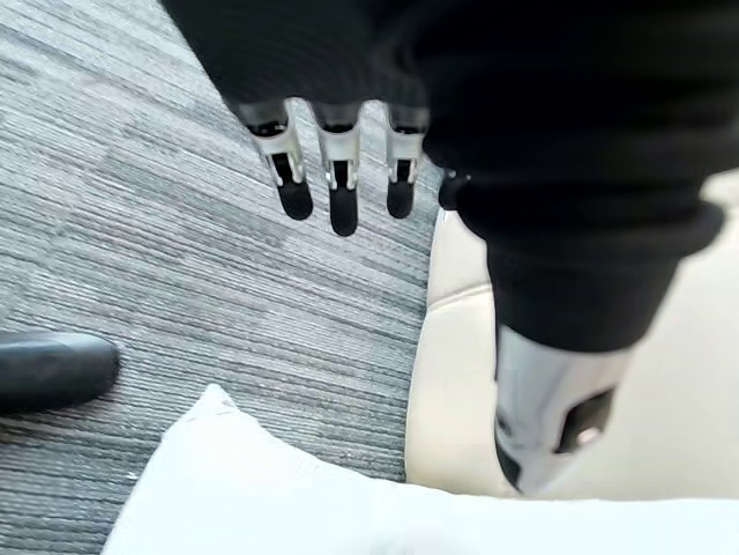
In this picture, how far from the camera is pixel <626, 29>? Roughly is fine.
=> 4 centimeters
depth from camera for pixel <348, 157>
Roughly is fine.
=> 16 centimeters
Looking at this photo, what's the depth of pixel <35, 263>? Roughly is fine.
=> 33 centimeters
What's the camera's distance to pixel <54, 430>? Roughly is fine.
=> 30 centimeters
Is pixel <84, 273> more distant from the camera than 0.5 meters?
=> No
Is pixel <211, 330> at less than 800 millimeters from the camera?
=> Yes
